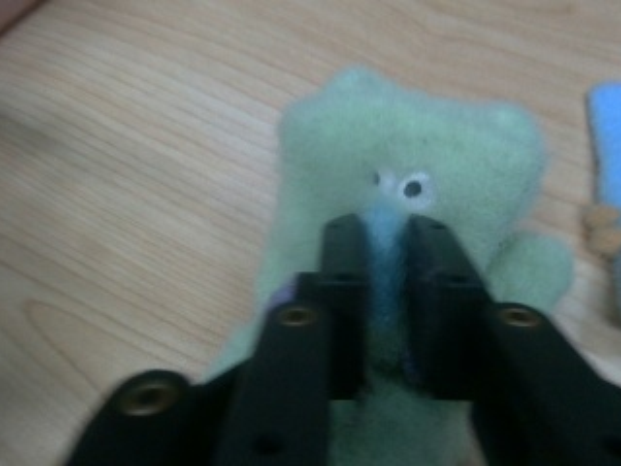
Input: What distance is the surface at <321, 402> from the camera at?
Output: That's 5.0 cm.
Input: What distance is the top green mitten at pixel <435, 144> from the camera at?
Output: That's 8.8 cm.
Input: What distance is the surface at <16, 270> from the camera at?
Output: That's 15.1 cm.
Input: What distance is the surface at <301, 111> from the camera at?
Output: That's 9.6 cm.
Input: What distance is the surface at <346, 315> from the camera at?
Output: That's 6.9 cm.
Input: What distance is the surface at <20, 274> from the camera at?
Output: That's 15.0 cm.
